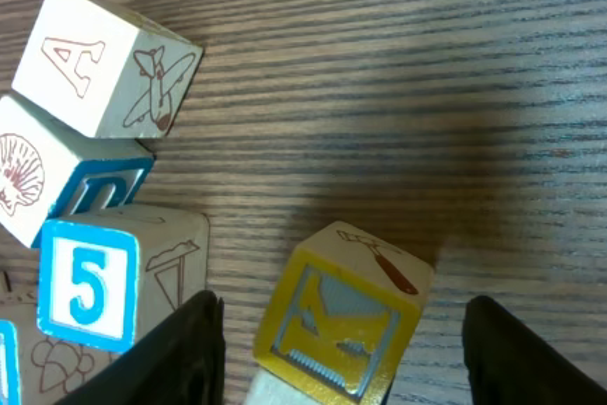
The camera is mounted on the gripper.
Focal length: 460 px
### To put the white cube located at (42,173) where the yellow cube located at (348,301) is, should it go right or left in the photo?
Right

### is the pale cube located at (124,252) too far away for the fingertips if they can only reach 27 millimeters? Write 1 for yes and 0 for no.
1

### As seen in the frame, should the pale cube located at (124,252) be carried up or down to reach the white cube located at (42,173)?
Up

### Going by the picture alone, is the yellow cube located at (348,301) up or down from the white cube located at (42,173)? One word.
Down

